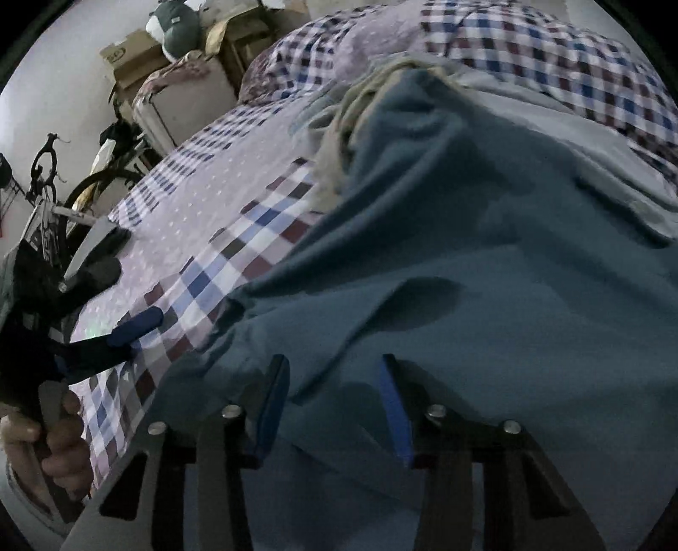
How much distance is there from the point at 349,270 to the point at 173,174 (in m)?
0.532

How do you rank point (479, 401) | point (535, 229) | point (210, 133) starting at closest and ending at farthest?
point (479, 401), point (535, 229), point (210, 133)

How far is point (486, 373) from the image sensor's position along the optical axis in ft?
0.372

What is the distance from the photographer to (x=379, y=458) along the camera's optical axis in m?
0.112

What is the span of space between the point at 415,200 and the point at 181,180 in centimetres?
47.1

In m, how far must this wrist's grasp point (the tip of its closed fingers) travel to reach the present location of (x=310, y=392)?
0.027

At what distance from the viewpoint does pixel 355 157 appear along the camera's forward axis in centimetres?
18.1

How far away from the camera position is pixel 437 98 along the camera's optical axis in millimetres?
145

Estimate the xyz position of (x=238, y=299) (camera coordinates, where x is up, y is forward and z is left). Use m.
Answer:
(-0.004, 0.189, 0.072)

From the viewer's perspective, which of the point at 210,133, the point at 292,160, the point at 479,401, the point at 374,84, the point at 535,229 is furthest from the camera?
the point at 210,133

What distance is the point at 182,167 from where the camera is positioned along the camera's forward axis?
46.1 centimetres

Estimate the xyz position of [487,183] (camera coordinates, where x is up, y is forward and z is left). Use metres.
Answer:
(0.077, 0.148, -0.107)

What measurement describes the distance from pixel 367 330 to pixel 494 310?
0.076 meters

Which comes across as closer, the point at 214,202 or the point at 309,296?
the point at 309,296

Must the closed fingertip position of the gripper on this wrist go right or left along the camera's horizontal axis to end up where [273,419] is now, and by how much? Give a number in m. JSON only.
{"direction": "left", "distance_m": 0.022}

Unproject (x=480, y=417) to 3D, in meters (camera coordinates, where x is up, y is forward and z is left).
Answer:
(-0.061, 0.105, -0.073)

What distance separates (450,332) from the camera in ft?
0.411

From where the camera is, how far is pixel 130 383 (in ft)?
0.554

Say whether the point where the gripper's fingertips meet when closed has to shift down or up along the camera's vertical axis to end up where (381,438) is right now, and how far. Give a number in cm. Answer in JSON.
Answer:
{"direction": "down", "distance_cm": 3.8}

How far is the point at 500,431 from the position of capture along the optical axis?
0.060 meters

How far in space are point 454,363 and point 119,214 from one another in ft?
2.287

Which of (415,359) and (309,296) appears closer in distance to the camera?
(415,359)

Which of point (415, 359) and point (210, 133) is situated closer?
point (415, 359)

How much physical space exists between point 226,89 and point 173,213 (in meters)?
0.949

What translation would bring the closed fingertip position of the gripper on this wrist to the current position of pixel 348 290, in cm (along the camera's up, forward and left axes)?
(3.9, 3.0, -0.8)

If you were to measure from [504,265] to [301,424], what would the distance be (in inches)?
6.21

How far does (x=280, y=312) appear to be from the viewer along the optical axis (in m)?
0.166
